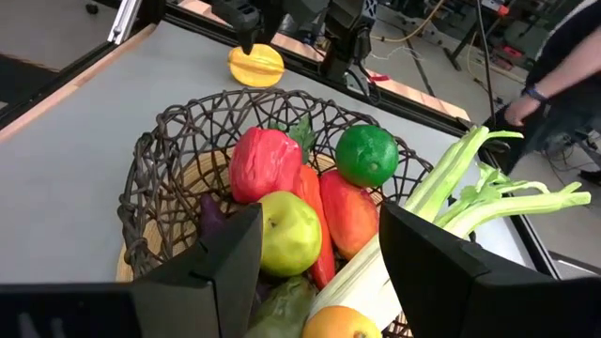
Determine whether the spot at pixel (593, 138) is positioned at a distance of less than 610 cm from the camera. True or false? true
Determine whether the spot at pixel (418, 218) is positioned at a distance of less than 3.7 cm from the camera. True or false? false
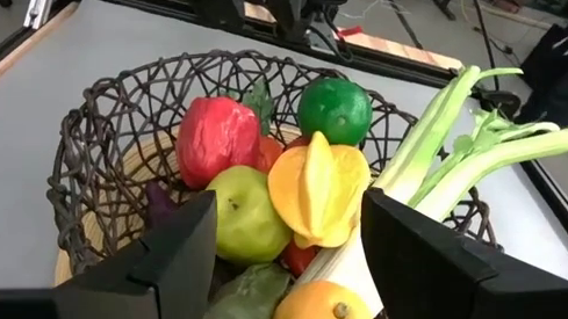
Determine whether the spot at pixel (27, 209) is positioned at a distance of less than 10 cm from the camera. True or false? false
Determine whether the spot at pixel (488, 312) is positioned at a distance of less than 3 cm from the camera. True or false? false
